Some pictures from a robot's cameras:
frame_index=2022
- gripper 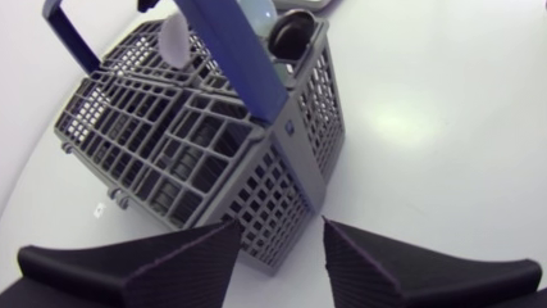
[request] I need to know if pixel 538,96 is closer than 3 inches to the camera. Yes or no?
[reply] no
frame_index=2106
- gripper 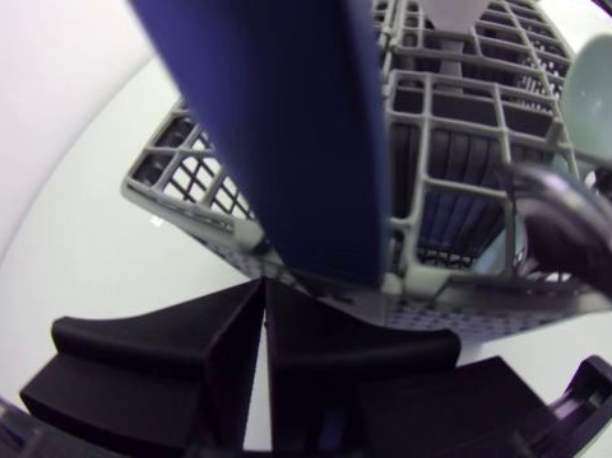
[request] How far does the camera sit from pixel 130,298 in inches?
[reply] It's about 8.2 inches away.
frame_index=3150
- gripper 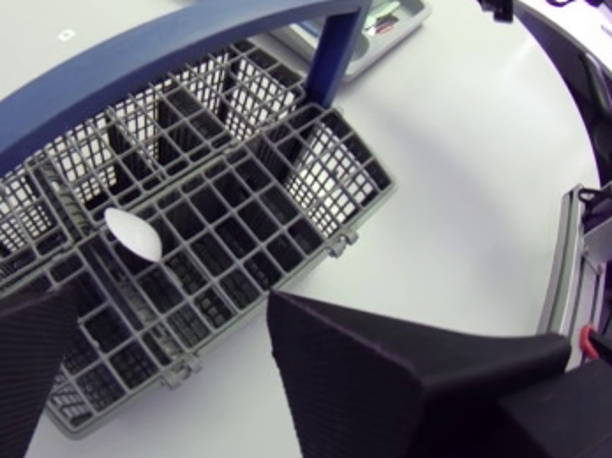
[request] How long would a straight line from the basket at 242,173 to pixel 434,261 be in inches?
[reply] roughly 9.2 inches
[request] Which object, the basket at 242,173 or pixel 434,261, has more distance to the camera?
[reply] Pixel 434,261.
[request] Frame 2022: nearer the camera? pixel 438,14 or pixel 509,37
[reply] Pixel 509,37, it seems.
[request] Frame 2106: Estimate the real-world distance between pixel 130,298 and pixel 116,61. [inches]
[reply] Estimated: 19.5 inches.
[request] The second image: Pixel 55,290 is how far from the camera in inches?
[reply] Close to 9.4 inches.
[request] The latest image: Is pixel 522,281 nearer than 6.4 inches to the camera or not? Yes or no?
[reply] no
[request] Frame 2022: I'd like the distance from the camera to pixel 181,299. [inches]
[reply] 2.5 inches.
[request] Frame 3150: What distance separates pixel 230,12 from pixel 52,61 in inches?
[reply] About 13.2 inches.
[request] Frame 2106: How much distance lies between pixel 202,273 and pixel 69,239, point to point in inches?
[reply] approx 8.9 inches
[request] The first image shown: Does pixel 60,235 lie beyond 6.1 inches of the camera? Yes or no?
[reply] yes
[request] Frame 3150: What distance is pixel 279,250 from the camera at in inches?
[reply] Estimated at 7.9 inches.
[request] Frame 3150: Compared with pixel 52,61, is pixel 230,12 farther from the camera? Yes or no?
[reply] no
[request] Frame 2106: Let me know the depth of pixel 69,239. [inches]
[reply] About 10.6 inches from the camera.
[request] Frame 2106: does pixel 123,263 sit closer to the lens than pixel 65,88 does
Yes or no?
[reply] yes
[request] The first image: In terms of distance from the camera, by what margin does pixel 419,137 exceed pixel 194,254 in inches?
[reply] Looks like 6.3 inches.
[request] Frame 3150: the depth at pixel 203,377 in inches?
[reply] 10.4 inches, roughly.
